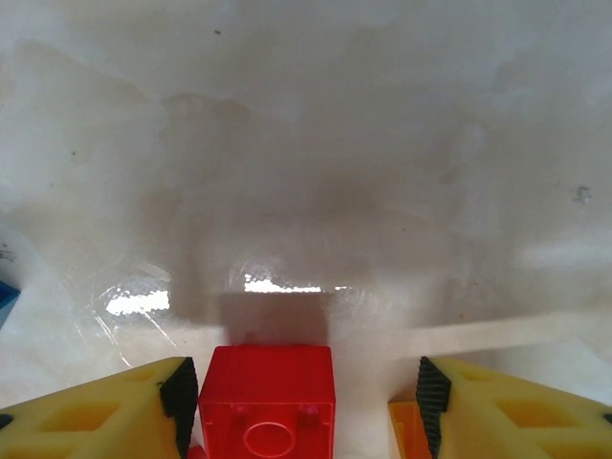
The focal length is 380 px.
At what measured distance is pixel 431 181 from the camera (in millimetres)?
89

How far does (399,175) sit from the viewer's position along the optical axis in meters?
0.089

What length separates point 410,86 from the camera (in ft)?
0.266

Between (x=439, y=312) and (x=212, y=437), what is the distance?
0.067 m

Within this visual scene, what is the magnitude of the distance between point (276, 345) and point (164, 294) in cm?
3.4

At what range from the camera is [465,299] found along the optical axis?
102 mm

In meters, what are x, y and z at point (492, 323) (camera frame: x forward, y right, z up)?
(0.105, 0.053, -0.025)

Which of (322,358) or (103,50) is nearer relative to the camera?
(103,50)

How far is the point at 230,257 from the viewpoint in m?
0.097

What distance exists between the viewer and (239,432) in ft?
0.302

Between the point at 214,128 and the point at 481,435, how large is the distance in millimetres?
79

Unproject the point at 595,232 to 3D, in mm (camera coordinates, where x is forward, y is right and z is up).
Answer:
(95, 74, 0)

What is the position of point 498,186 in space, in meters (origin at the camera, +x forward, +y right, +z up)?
(0.090, 0.046, 0.011)

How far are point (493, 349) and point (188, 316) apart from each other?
88mm

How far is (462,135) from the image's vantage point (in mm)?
85

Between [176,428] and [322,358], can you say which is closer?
[176,428]

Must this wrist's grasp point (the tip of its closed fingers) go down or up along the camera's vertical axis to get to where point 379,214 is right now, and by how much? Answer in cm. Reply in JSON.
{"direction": "up", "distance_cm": 4.0}

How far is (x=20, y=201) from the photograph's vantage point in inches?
3.57

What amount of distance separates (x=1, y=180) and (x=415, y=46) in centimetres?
10.0

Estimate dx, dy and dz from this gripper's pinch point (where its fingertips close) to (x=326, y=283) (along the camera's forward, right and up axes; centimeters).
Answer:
(0.7, 0.5, 2.2)

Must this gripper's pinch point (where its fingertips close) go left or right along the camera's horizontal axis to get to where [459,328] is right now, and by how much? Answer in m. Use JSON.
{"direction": "right", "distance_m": 0.043}

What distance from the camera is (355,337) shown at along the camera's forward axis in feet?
0.351

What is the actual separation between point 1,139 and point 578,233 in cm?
14.1

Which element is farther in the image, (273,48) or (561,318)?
(561,318)

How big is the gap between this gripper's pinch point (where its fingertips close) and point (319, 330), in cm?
1.5
